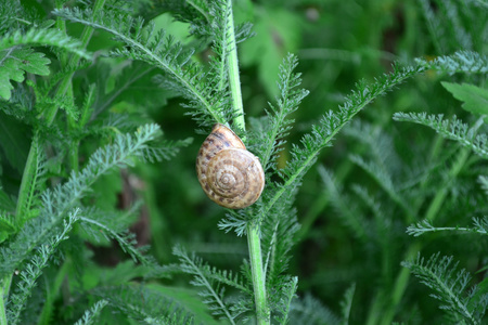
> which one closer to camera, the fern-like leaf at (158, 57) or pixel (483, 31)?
The fern-like leaf at (158, 57)
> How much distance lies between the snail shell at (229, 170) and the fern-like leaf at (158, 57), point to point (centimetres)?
5.0 centimetres
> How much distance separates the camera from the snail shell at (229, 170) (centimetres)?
30.1 centimetres
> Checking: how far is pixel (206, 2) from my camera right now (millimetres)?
310 millimetres
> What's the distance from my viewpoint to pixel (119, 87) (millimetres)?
352 millimetres
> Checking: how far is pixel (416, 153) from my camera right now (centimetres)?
43.8 centimetres
